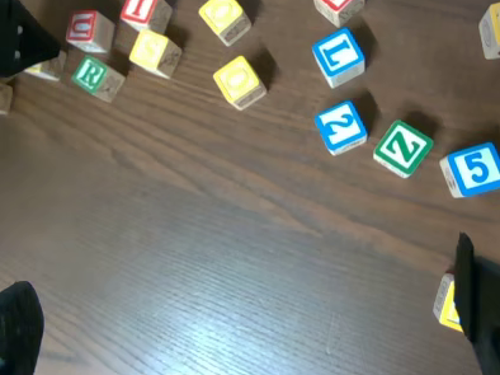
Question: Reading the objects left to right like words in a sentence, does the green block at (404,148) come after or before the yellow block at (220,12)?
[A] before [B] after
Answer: [B]

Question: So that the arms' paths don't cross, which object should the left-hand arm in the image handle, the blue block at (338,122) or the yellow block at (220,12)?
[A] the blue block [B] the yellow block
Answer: [B]

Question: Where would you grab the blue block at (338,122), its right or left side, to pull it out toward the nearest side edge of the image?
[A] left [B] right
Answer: [B]

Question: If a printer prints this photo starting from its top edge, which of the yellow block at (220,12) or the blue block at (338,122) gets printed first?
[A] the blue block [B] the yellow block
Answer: [B]

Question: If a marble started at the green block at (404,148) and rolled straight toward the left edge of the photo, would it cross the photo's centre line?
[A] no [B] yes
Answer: [B]

